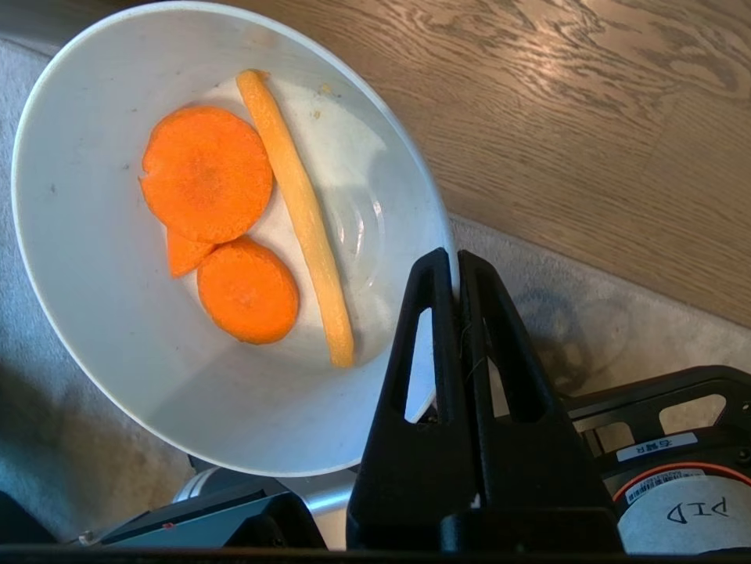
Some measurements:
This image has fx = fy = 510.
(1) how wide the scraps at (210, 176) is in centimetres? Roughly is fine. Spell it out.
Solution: Four centimetres.
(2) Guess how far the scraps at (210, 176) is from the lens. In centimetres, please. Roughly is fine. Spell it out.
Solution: Fifteen centimetres.
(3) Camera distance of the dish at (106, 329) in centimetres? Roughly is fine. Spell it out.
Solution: Fifteen centimetres.
